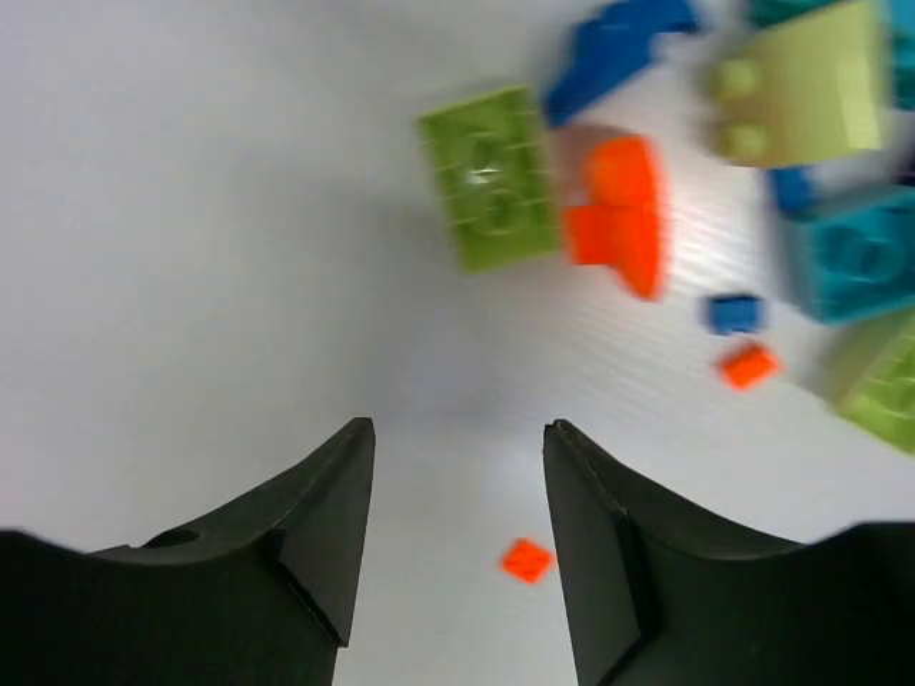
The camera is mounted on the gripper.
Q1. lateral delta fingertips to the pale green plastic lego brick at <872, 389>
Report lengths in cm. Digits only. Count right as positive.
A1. 12.8

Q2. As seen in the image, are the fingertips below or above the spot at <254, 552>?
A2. above

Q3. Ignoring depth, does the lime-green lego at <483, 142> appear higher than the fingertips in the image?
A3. yes

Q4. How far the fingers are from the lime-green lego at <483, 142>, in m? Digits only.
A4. 0.081

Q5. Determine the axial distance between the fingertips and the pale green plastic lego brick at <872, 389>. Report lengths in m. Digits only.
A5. 0.021

